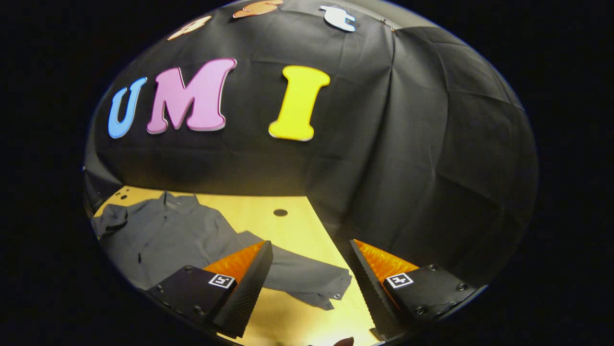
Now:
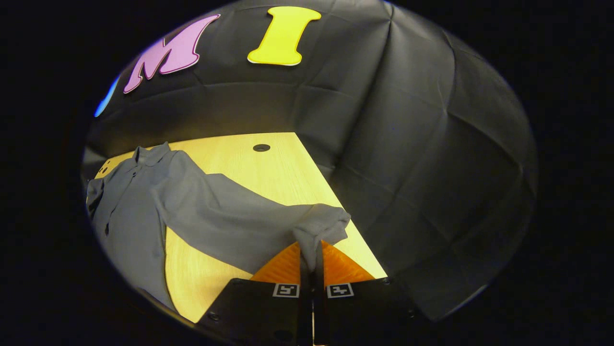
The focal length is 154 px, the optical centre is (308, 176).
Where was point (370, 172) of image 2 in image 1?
[370, 230]
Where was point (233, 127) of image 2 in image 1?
[254, 190]
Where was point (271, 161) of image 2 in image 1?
[290, 226]
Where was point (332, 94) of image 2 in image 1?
[338, 164]
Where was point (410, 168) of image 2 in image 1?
[403, 225]
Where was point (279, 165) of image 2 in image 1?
[297, 230]
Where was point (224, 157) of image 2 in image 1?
[250, 220]
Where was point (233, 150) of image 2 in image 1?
[256, 213]
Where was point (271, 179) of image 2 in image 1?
[292, 242]
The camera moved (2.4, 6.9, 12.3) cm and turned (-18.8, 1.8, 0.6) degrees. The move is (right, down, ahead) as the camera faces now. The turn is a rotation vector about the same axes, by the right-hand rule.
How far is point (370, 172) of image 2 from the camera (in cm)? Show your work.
In image 1: (370, 230)
Lens distortion: too large to triangulate
Depth ≈ 52.5 cm
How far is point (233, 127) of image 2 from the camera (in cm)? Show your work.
In image 1: (254, 190)
Lens distortion: too large to triangulate
Depth ≈ 50.7 cm
